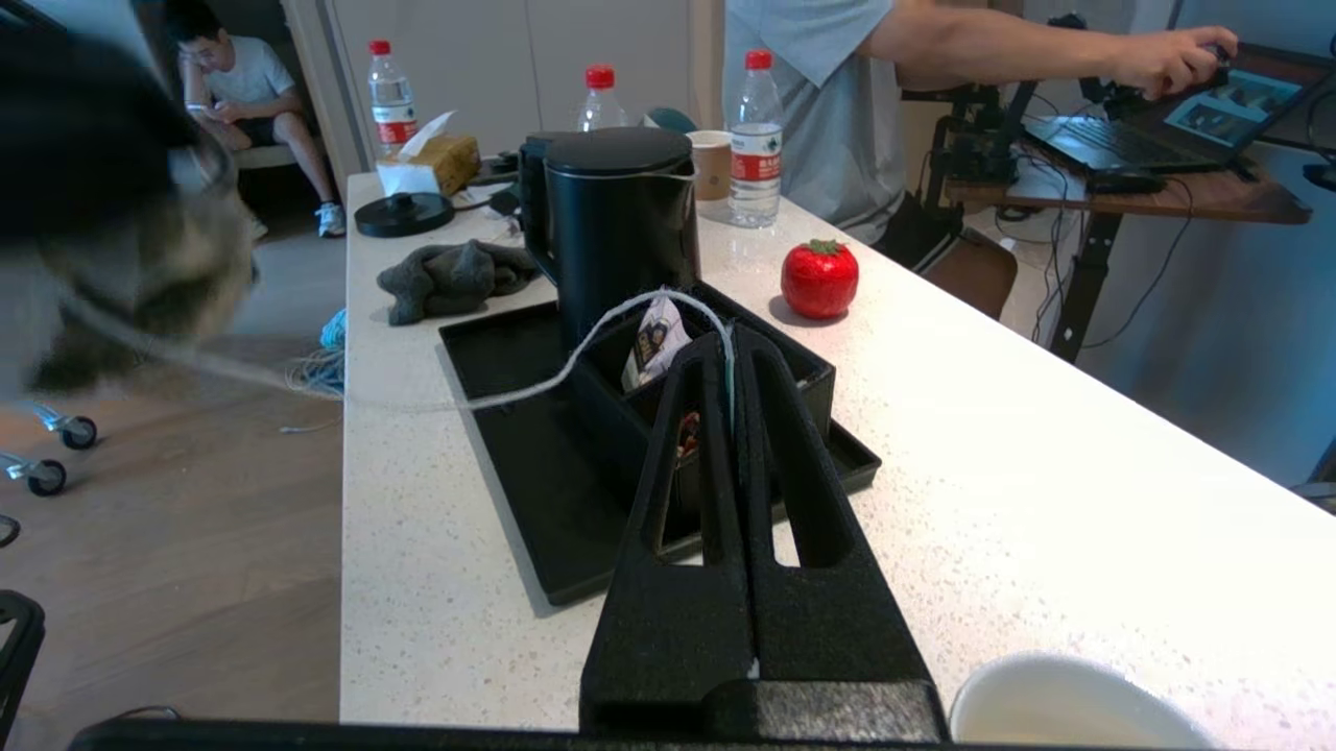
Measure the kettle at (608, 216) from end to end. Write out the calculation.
Physical size ≈ 14.9 cm
Edges: (602, 130), (616, 304)
Apparent size = sqrt((616 - 602)^2 + (304 - 130)^2) = 175 px
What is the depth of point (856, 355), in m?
0.622
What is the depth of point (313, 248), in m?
3.208
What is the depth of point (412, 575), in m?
0.427
